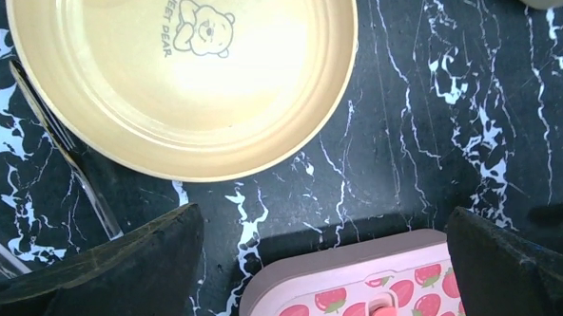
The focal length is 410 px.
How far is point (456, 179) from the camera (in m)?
0.35
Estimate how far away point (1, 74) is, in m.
0.24
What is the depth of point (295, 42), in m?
0.28
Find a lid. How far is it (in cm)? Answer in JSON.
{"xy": [362, 312], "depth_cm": 27.8}
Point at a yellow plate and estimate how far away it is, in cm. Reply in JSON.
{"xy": [248, 95], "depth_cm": 27.8}
